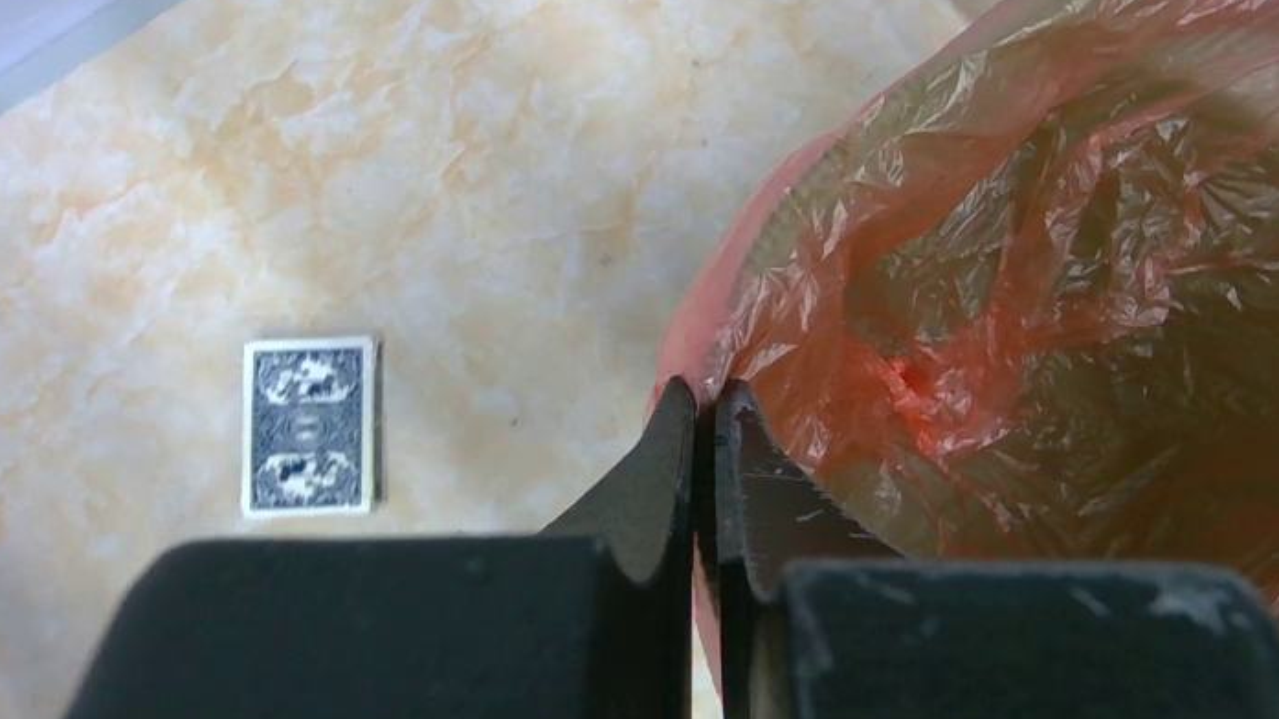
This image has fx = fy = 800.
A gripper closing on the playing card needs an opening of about 3 inches.
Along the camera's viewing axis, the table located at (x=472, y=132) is 18 inches out.
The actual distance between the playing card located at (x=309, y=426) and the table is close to 7 inches.
